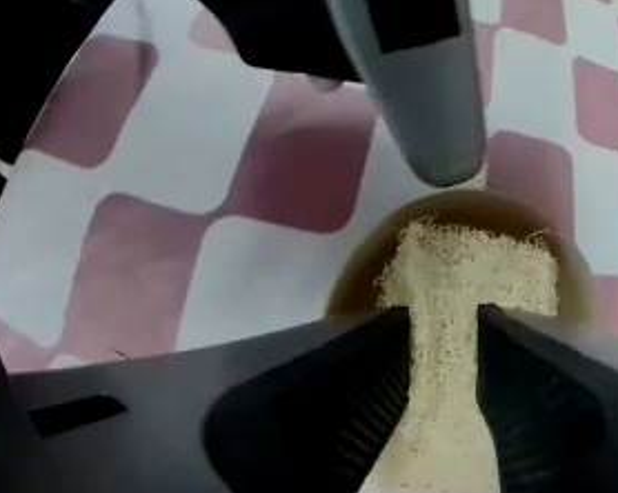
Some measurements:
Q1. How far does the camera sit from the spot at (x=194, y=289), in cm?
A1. 18.3 cm.

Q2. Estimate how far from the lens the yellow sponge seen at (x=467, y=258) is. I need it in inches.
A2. 4.8 in.

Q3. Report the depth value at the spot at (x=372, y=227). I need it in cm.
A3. 17.9 cm.

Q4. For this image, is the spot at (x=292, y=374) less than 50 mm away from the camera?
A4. No.

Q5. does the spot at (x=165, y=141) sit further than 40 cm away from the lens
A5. No.

